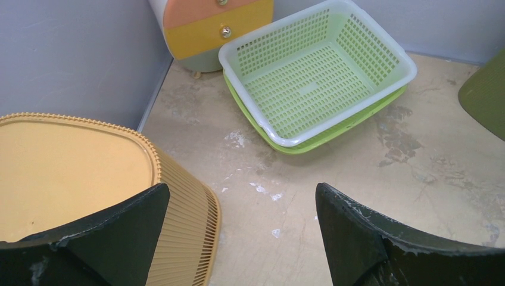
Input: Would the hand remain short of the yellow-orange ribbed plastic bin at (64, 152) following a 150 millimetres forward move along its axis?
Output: no
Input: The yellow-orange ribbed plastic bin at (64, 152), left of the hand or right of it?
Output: left
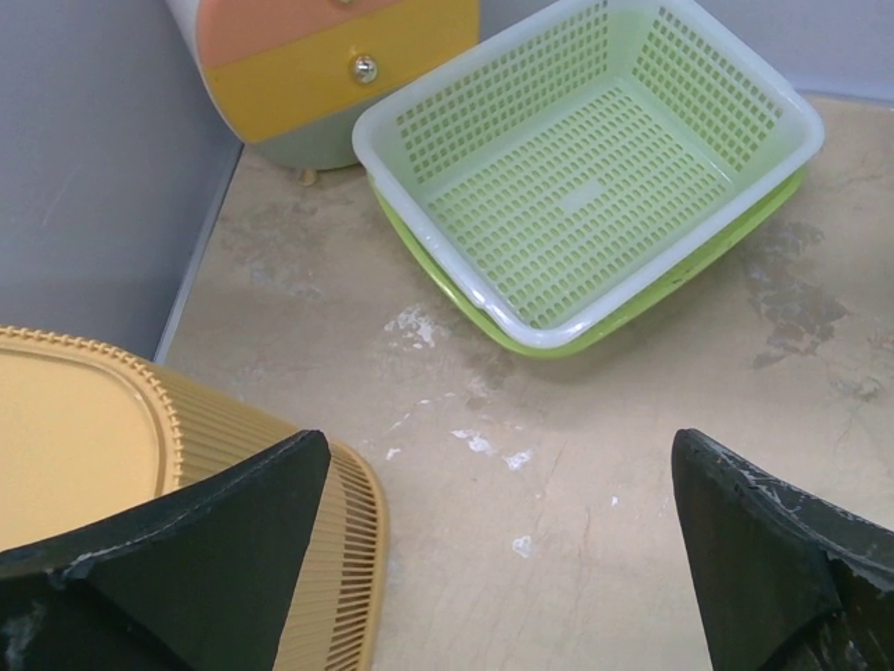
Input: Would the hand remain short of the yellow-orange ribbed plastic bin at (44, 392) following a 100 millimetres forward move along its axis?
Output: no
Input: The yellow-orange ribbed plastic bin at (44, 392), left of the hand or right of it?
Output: left
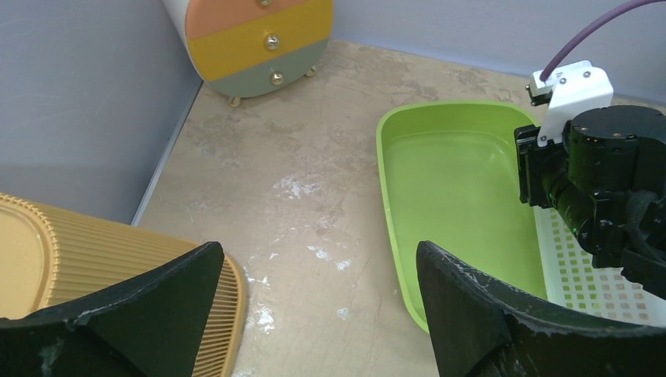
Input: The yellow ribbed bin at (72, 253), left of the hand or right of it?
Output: left
